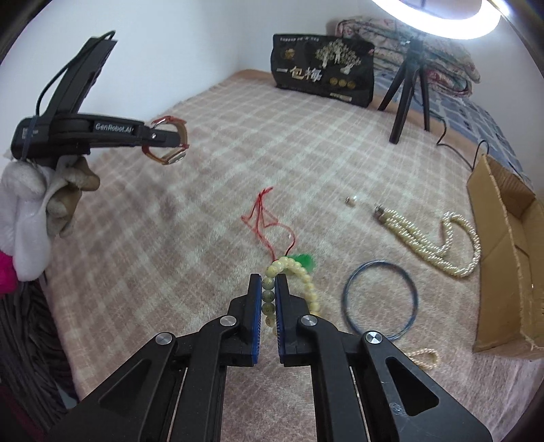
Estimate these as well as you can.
| viewer distance to point [350, 140] (millimeters) | 271 |
| distance from camera to point [165, 263] (millimeters) | 183 |
| point [184, 102] or point [360, 266] farther away | point [184, 102] |
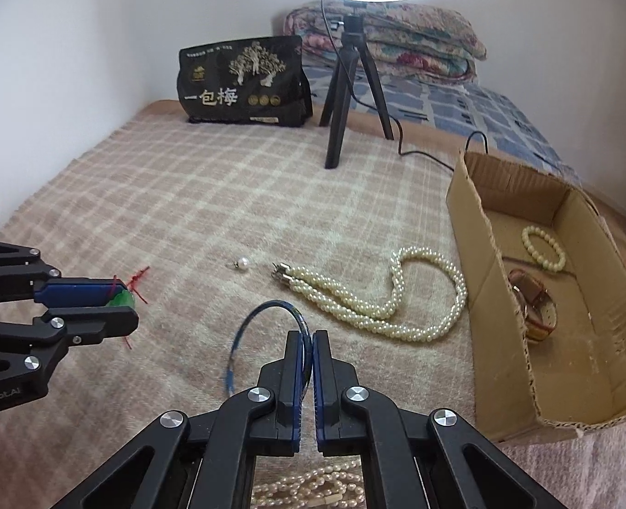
| viewer distance to point [410, 368] (millimeters) | 158 |
| distance from camera to point [312, 211] (millimeters) | 262 |
| point [121, 404] or point [450, 89] farther away | point [450, 89] |
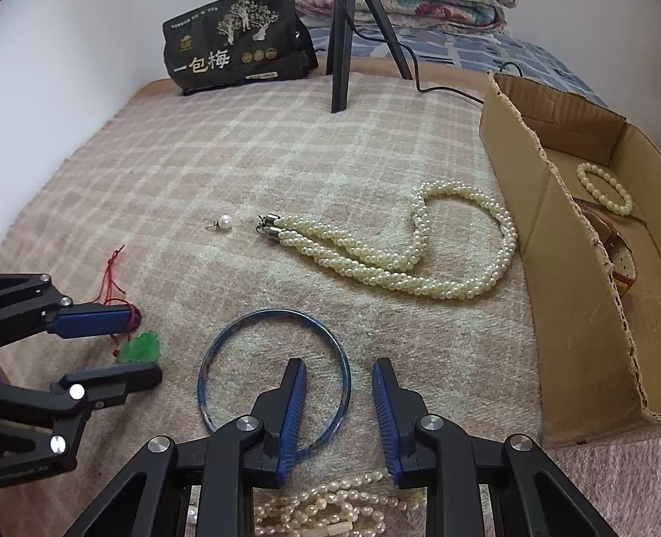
| viewer distance to point [274, 229] (millimeters) | 165 |
| distance from camera to point [462, 54] (millimeters) | 487 |
| point [400, 58] or point [478, 319] farther away | point [400, 58] |
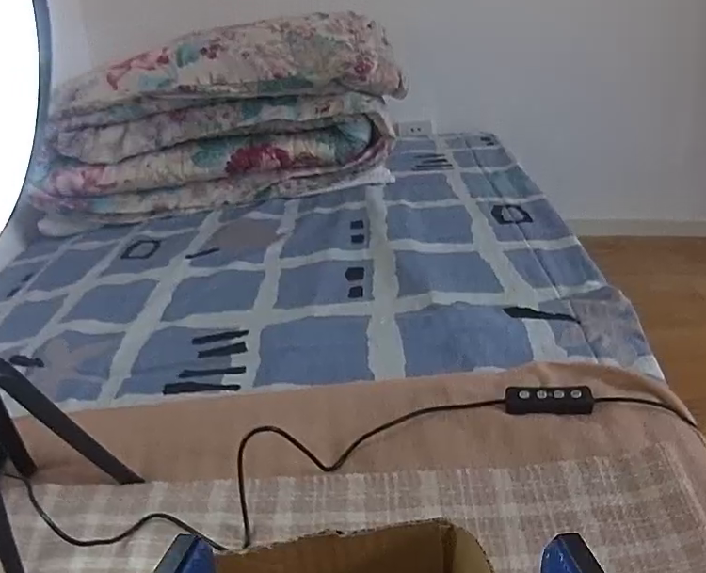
| viewer distance to point [434, 537] (millimeters) | 262 |
| distance from camera to point [234, 263] (millimeters) | 790 |
| point [241, 151] or point [93, 536] farther away | point [241, 151] |
